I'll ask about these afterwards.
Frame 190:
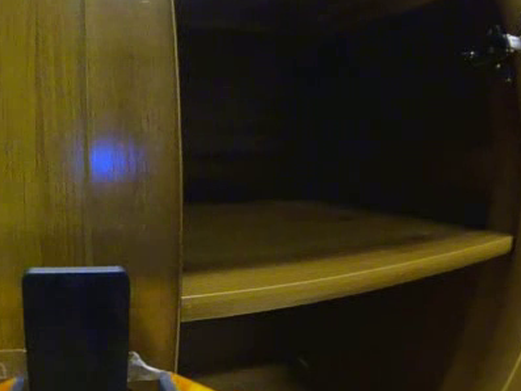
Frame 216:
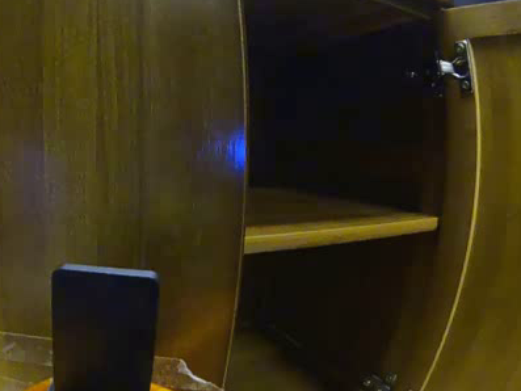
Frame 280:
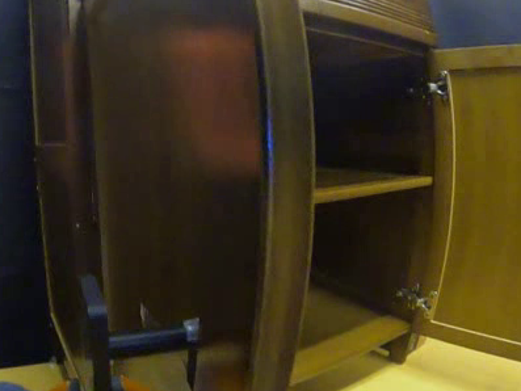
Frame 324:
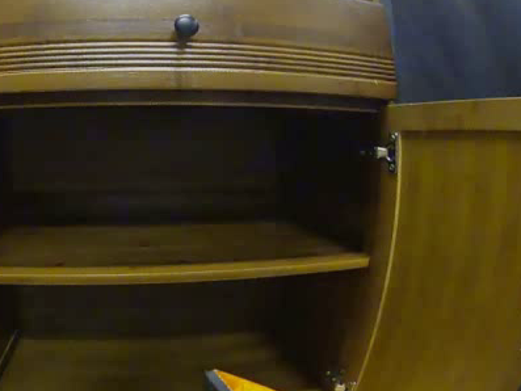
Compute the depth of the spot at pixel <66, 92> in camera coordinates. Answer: Maybe 37.4cm.
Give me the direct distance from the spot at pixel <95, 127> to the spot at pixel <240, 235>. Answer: Somewhere around 33.3cm.
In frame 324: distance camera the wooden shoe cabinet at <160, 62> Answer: Its depth is about 40.3cm.
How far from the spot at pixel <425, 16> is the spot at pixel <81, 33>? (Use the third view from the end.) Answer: ~34.4cm
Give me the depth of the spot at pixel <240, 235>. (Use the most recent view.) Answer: Roughly 65.2cm.
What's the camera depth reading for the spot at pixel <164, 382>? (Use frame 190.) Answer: That's 13.0cm.
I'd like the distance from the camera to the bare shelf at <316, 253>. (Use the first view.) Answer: Close to 23.0cm.
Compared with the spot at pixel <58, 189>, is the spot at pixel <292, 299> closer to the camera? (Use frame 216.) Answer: No.
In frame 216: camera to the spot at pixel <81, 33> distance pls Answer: Somewhere near 12.9cm.
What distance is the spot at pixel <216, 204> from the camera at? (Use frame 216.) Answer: I'd estimate 14.3cm.
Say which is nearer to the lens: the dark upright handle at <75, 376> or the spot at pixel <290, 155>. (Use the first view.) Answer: The dark upright handle at <75, 376> is closer to the camera.
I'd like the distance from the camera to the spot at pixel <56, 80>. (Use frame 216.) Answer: Around 13.0cm.
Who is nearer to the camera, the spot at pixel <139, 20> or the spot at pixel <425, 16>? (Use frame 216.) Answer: The spot at pixel <139, 20> is the nearer one.
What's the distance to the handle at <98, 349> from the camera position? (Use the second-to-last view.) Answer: Somewhere near 11.0cm.
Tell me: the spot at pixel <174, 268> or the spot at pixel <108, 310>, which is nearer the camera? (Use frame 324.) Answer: Looks like the spot at pixel <174, 268>.
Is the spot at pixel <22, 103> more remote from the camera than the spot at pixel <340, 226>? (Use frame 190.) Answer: No.
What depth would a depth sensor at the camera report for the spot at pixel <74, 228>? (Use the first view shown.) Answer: Looks like 12.9cm.
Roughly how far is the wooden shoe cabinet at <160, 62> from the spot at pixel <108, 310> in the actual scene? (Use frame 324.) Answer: 58.8cm
